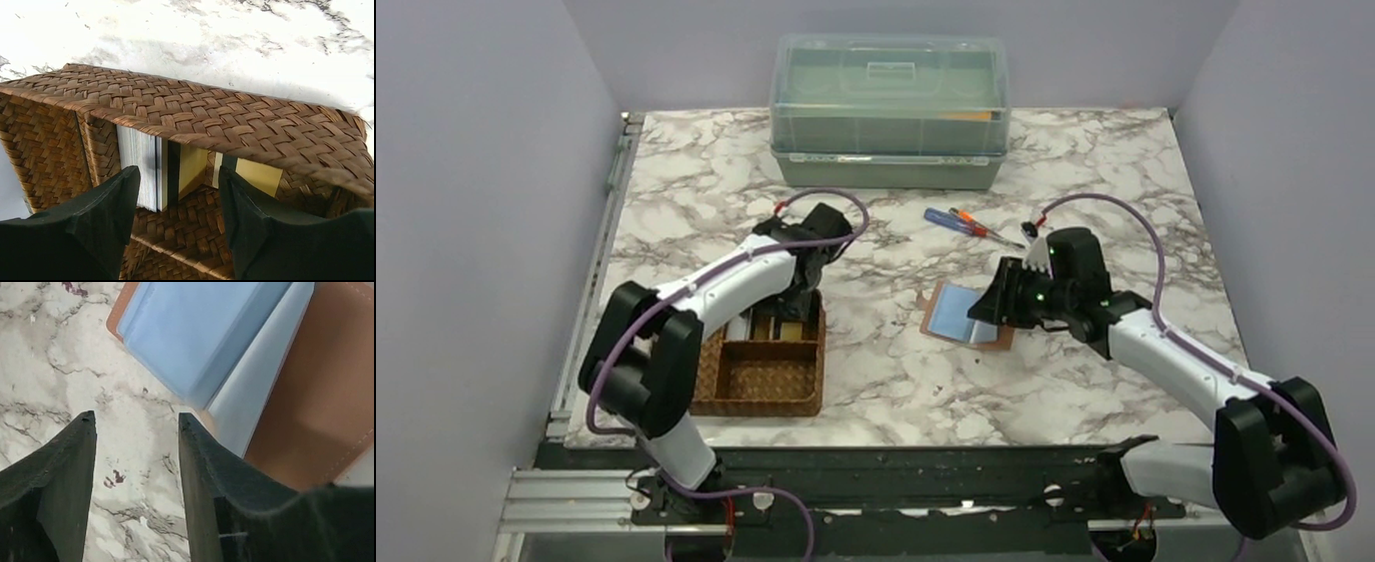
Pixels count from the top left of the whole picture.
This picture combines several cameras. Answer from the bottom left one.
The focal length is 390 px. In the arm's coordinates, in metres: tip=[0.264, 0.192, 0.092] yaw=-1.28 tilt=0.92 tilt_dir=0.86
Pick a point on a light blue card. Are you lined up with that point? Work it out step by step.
Light blue card: at (204, 301)
Where the gripper would land if it went straight down: (219, 390)
Offset right in the picture ~ -0.006 m
Offset up in the picture ~ 0.046 m
Picture right, in the arm's axes = (cos(yaw), sin(yaw)) = (cos(-1.28), sin(-1.28)) = (0.287, -0.958)
Picture up, in the arm's axes = (-sin(yaw), cos(yaw)) = (0.958, 0.287)
Move = offset right * picture right + offset up * picture up = -0.006 * (0.287, -0.958) + 0.046 * (0.958, 0.287) = (0.042, 0.019) m
New position = tip + move = (0.264, 0.192) + (0.042, 0.019) = (0.306, 0.211) m
Length of the move = sqrt(0.042**2 + 0.019**2) = 0.046 m
Lined up (within 0.02 m)? 0.046 >= 0.02, so no
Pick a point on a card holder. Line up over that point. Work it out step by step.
Card holder: at (350, 376)
Where the gripper would land if it went straight down: (219, 390)
Offset right in the picture ~ 0.062 m
Offset up in the picture ~ 0.013 m
Picture right, in the arm's axes = (cos(yaw), sin(yaw)) = (cos(-1.28), sin(-1.28)) = (0.287, -0.958)
Picture up, in the arm's axes = (-sin(yaw), cos(yaw)) = (0.958, 0.287)
Move = offset right * picture right + offset up * picture up = 0.062 * (0.287, -0.958) + 0.013 * (0.958, 0.287) = (0.030, -0.056) m
New position = tip + move = (0.264, 0.192) + (0.030, -0.056) = (0.294, 0.136) m
Length of the move = sqrt(0.030**2 + (-0.056)**2) = 0.064 m
Already lined up (within 0.02 m)? 0.064 >= 0.02, so no
